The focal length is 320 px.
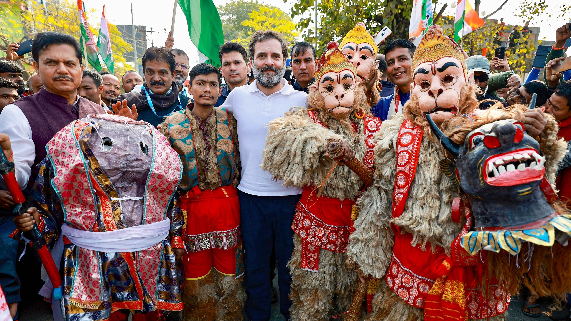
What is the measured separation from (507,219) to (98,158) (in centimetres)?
243

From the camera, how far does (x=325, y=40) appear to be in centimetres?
765

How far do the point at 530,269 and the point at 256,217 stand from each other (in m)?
1.91

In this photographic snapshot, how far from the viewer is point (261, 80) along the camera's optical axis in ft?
9.57

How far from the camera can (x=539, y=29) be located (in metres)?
16.2

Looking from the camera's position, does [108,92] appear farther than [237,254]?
Yes

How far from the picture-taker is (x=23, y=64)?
35.2 ft

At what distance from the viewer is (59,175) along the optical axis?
6.60 ft

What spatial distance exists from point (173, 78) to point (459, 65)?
289 centimetres

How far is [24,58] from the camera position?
10547mm

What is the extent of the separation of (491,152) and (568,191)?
192 cm

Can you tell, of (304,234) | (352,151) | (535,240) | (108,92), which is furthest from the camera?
(108,92)

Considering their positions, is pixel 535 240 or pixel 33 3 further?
pixel 33 3

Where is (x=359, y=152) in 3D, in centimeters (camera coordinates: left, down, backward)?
(-56, -6, -245)

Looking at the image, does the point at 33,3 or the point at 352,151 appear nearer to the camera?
the point at 352,151

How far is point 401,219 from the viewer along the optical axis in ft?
6.81

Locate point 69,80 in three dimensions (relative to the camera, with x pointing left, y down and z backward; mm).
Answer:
(1691, -628, -2510)

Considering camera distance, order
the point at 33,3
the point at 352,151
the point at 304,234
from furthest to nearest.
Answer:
the point at 33,3 → the point at 304,234 → the point at 352,151

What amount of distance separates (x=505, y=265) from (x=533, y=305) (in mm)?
1948

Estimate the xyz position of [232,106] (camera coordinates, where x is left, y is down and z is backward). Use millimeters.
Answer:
(495, -504, -3000)

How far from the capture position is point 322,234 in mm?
2527

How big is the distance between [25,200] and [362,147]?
7.58 feet

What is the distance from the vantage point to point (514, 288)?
1.87 m
